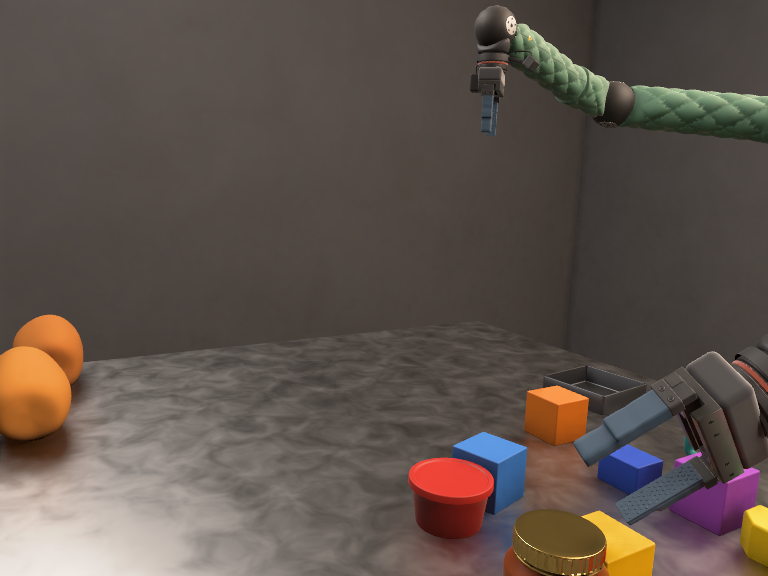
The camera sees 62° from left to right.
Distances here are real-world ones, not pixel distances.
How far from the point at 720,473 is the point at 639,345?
3.074 meters

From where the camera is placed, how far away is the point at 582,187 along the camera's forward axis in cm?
366.8

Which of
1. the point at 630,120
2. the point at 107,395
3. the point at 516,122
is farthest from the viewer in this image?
the point at 516,122

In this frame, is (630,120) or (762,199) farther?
(762,199)

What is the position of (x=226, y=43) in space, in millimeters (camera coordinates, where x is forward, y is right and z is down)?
(2546, -629, -976)

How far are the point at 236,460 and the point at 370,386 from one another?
364mm

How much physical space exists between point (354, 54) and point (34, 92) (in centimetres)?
129.5

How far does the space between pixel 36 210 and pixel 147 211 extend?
1.256 ft

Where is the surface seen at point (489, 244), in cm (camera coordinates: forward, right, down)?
(341.5, 56.5, -23.3)

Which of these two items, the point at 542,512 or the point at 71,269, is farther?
the point at 71,269

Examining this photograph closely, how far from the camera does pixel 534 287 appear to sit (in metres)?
3.638

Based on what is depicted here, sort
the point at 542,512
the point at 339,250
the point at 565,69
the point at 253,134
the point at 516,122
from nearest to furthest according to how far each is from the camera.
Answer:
the point at 542,512
the point at 565,69
the point at 253,134
the point at 339,250
the point at 516,122

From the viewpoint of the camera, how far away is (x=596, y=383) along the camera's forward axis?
1.215m

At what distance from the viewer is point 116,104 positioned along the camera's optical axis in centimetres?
238.1

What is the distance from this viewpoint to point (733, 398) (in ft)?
1.529

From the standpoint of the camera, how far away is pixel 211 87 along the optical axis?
100.19 inches

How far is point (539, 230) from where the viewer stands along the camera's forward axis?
358.3 centimetres

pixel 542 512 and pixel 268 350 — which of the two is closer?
pixel 542 512

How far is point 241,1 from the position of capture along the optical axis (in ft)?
8.359

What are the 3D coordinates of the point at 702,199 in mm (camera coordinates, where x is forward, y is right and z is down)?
(3044, 1520, -422)

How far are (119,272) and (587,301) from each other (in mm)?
2515

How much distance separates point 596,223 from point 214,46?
2235 millimetres

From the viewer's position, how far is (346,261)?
2.989 meters
